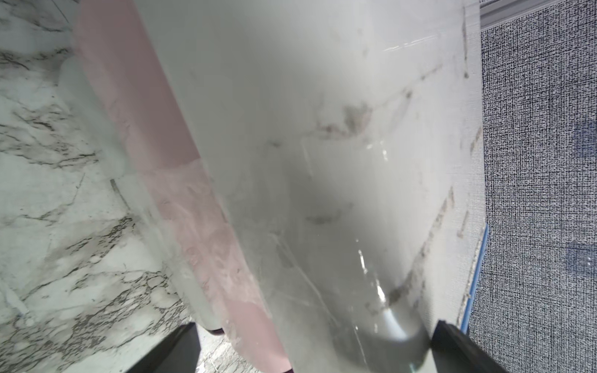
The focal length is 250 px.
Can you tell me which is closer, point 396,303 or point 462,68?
point 396,303

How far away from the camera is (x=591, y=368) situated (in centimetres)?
49.2

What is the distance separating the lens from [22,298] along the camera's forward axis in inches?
6.82

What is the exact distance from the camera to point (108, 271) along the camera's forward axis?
0.671 ft

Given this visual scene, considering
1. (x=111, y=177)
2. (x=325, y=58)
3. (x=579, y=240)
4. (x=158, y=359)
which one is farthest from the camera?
(x=579, y=240)

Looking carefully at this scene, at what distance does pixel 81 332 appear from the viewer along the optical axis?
192 mm

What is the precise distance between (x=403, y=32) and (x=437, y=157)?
0.04 m

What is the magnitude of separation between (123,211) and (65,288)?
0.06m

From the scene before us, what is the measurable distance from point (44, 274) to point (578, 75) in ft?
2.66

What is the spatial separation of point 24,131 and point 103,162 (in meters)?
0.04

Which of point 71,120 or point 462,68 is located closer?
point 462,68

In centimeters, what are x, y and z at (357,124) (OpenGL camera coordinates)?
(1.3, 1.3, -5.5)

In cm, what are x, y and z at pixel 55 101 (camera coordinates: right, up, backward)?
(-17.2, 5.6, -18.8)

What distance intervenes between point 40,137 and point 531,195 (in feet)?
2.56

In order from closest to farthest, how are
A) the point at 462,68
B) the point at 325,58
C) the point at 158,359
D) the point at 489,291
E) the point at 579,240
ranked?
the point at 325,58 → the point at 158,359 → the point at 462,68 → the point at 579,240 → the point at 489,291

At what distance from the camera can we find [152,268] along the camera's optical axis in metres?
0.23

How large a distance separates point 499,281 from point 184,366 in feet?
2.50

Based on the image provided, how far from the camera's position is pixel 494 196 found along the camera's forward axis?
1.888 feet

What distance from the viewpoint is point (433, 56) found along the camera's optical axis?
86 millimetres

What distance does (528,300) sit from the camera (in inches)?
21.87

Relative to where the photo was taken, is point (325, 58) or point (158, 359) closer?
point (325, 58)

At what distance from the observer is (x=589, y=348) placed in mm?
490

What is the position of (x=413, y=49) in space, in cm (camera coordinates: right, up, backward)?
(3.4, 3.7, -7.2)
